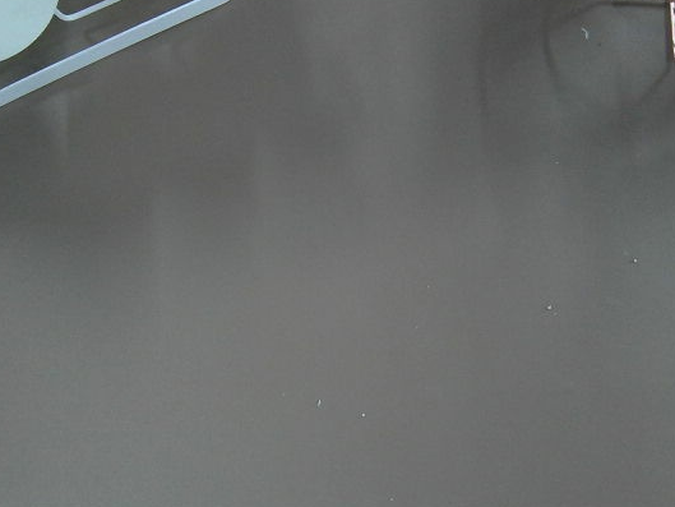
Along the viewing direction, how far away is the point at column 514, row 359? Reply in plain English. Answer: Approximately 0.360 metres.
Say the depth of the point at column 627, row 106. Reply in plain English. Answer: 0.381 metres.
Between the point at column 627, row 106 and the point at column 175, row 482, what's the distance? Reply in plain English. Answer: Looks like 0.363 metres.
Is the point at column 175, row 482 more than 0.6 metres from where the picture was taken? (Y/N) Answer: N
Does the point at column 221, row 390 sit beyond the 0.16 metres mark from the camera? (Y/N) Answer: Y
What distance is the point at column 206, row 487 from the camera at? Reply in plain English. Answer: Roughly 0.346 metres.
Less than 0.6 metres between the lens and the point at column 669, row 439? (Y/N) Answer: Y
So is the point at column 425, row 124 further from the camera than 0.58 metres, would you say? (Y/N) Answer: N
